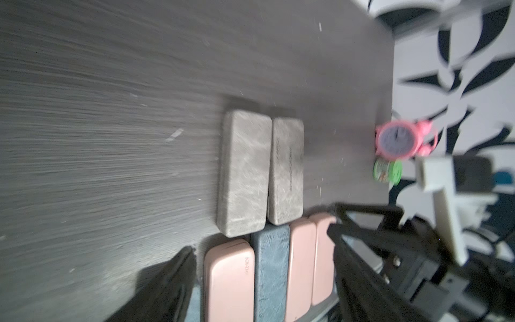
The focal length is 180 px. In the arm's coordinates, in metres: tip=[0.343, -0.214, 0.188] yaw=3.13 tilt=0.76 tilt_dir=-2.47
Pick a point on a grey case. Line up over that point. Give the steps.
Grey case: pixel (247, 126)
Where the gripper would land: (183, 197)
Offset right in the image ~ 0.073 m
Offset up in the image ~ 0.085 m
Image right, in the arm's axes = (cos(yaw), sin(yaw)) = (cos(3.13), sin(3.13)) = (-1.000, 0.012)
Image up, in the arm's axes = (-sin(yaw), cos(yaw)) = (-0.012, -1.000)
Move = offset right * image right + offset up * image up = 0.073 * (-1.000, 0.012) + 0.085 * (-0.012, -1.000) = (-0.074, -0.084) m
Goal = tip + move = (0.343, -0.214) + (-0.074, -0.084) = (0.269, -0.298) m
Length of the move = sqrt((-0.074)**2 + (-0.084)**2) = 0.112 m
Already lined up (within 0.02 m)? 0.112 >= 0.02, so no
